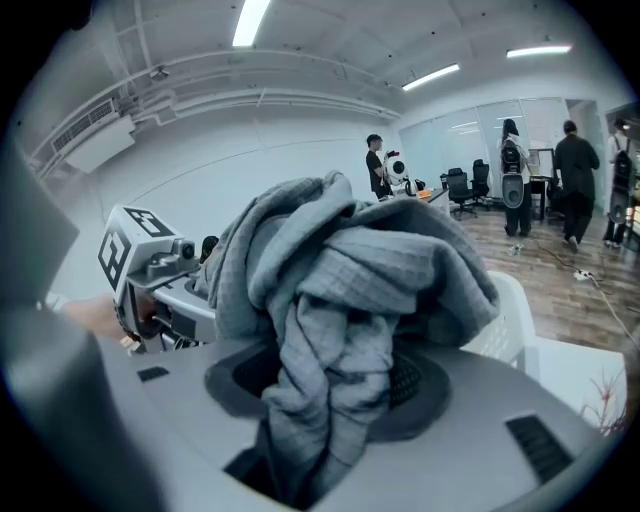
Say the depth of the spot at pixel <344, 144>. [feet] 9.1
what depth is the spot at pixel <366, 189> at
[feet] 10.5
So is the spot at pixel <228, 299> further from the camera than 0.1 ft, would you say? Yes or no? Yes.
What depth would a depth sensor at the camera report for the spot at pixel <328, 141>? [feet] 8.5
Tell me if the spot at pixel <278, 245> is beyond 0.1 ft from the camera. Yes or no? Yes.
